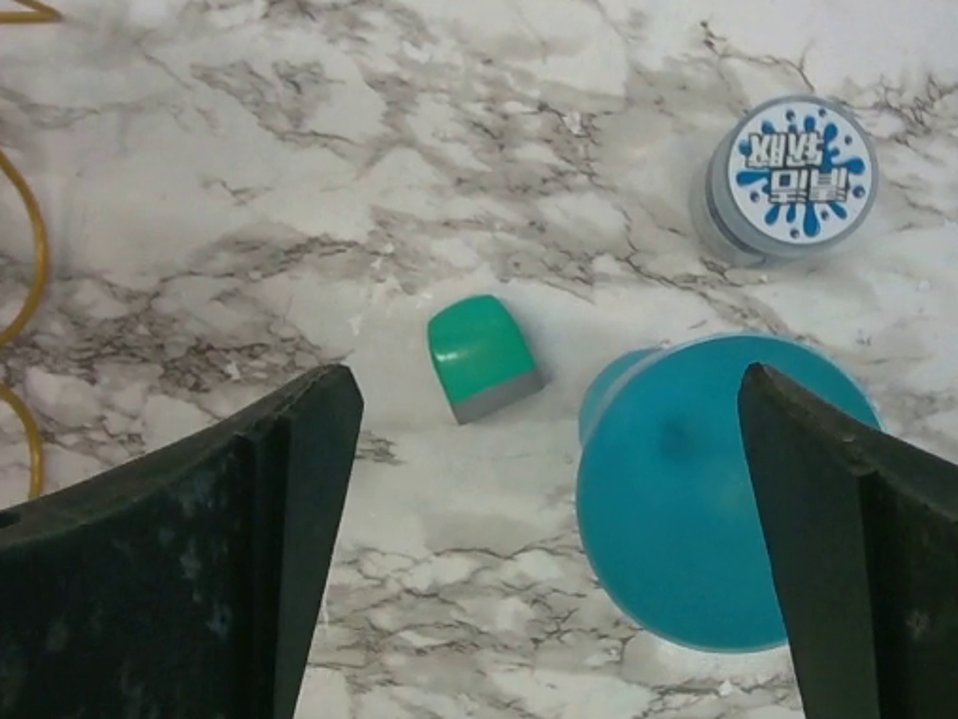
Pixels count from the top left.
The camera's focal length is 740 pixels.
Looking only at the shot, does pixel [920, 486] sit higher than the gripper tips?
no

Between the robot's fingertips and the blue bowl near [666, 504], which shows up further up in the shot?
the robot's fingertips

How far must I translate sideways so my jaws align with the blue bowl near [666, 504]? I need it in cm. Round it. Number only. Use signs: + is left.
-3

